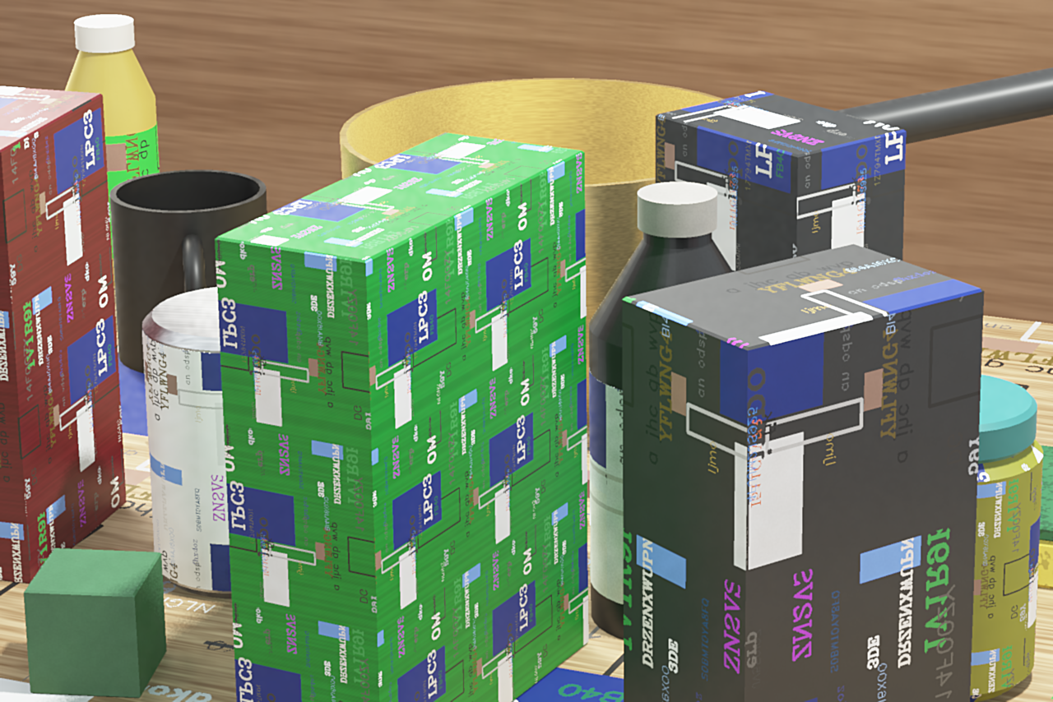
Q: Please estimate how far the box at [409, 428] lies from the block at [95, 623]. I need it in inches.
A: 6.7 in
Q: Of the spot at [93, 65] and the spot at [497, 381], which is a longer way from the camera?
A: It's the spot at [93, 65].
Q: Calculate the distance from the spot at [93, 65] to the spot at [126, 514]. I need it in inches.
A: Close to 14.0 in.
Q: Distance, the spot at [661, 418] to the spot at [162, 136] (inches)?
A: 39.5 in
